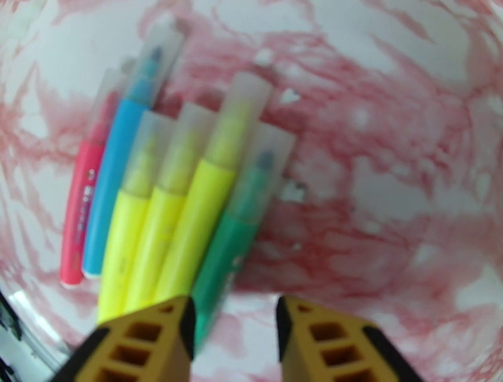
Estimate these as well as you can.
### Suppose the pink pen seen at column 82, row 207 gets bumped leftward in the photo. Does that move it toward the centre?
A) yes
B) no
B

### Were the pink pen seen at column 82, row 207 and the green pen seen at column 223, row 252 swapped, would the camera then see the green pen seen at column 223, row 252 to the right or left of the pink pen seen at column 82, row 207?
A) left
B) right
A

### In the camera image, which way does the gripper travel when it goes straight from the blue pen seen at column 110, row 189 over to the green pen seen at column 223, row 252: right or left?
A) right
B) left
A

### Does a rightward nudge carry the blue pen seen at column 110, row 189 toward the centre or away from the centre of the image?
A) away from the centre
B) toward the centre
B

